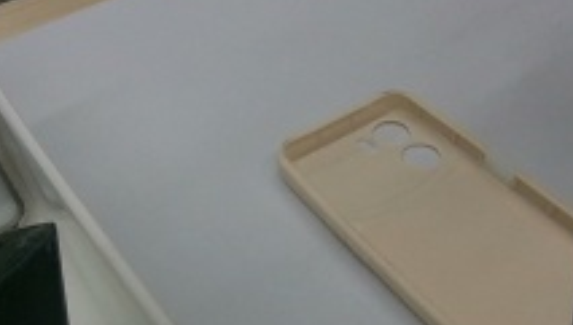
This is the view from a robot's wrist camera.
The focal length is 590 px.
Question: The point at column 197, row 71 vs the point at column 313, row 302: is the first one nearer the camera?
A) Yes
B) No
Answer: B

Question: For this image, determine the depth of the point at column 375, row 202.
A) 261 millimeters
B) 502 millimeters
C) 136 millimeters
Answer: A

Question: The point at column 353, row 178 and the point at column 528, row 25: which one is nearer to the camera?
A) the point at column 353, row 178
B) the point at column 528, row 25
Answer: A

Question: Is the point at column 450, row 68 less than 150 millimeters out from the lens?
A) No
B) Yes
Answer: A

